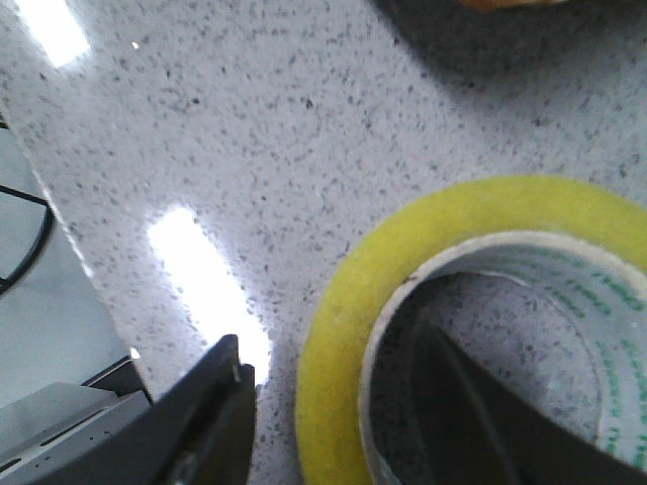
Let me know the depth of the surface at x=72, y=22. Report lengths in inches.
Around 7.6 inches.
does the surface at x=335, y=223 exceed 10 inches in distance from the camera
No.
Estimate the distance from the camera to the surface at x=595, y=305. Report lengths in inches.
Around 5.7 inches.
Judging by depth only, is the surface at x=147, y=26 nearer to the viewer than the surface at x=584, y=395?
No.
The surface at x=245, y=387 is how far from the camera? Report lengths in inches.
Around 4.3 inches.
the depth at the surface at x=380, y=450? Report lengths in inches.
Around 6.2 inches.
